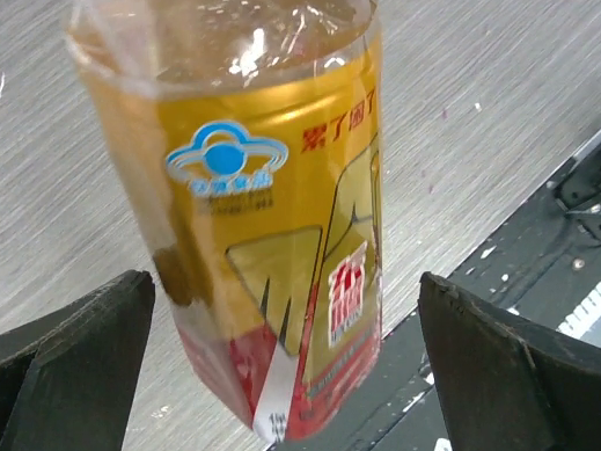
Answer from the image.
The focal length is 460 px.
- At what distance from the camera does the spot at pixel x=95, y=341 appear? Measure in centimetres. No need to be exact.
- 11 centimetres
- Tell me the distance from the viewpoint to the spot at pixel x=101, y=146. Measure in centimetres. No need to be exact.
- 38 centimetres
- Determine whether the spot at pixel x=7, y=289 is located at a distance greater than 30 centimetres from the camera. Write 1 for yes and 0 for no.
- 1
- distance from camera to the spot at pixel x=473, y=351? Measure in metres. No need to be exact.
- 0.11 metres
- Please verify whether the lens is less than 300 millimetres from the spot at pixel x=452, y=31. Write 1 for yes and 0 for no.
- 0
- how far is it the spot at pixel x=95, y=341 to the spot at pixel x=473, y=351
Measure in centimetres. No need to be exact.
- 9 centimetres
